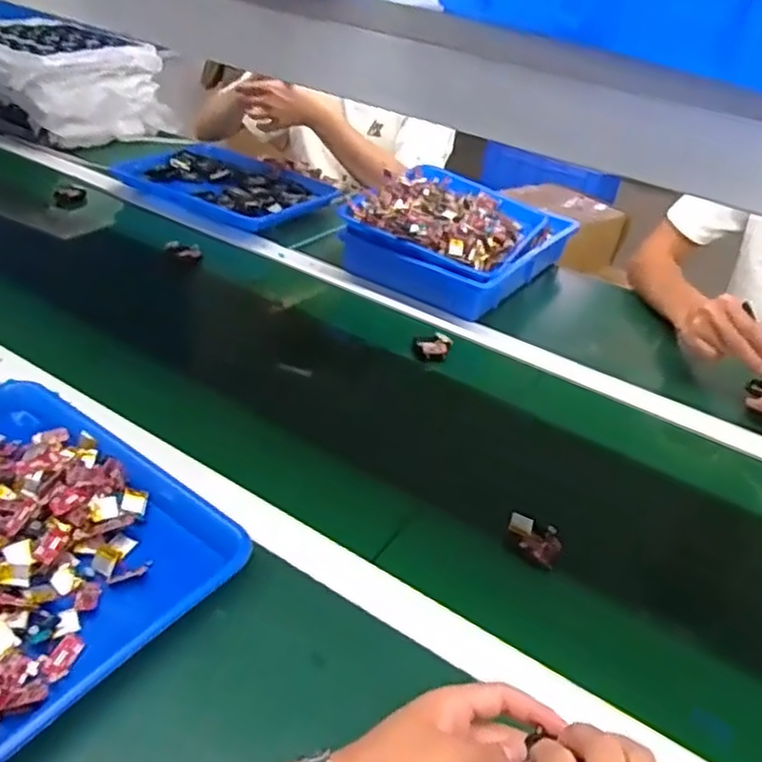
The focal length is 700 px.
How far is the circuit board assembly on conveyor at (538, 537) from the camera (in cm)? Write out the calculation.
Endpoints: (507, 530), (561, 550)
Actual size ≈ 5.2 cm
Size in pixels = √((561 − 507)² + (550 − 530)²) = 58 px
Distance from the camera = focal length × actual size / size in pixels = 700 × 5.2 / 58 = 62.8 cm
